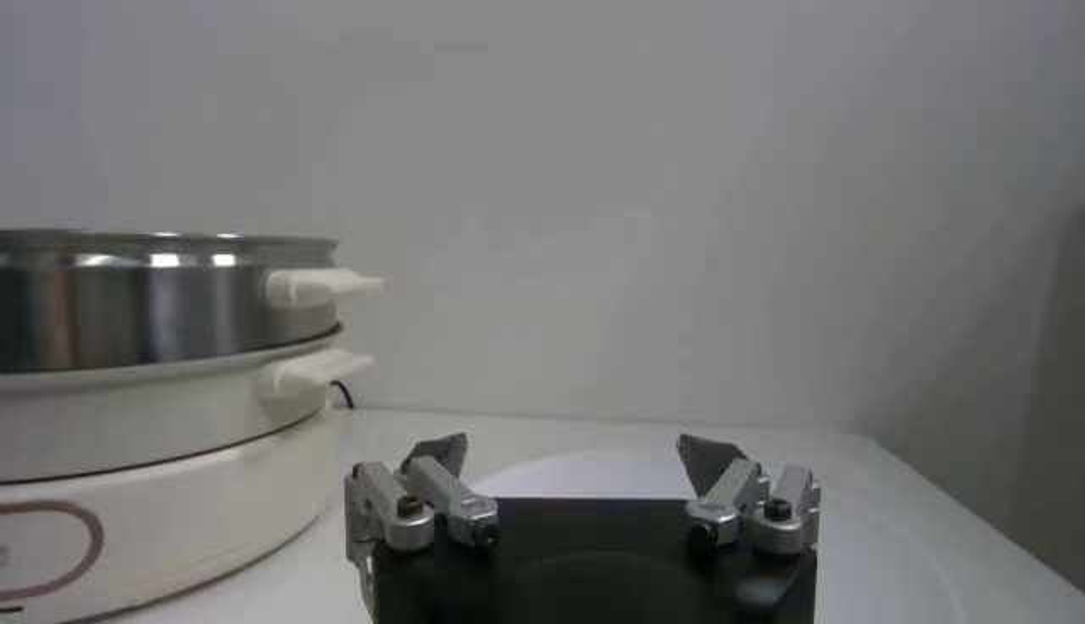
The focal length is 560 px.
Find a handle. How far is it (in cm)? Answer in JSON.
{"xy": [299, 287], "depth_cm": 35.8}
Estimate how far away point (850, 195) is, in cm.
65.4
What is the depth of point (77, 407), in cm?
29.5
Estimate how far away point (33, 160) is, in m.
0.772
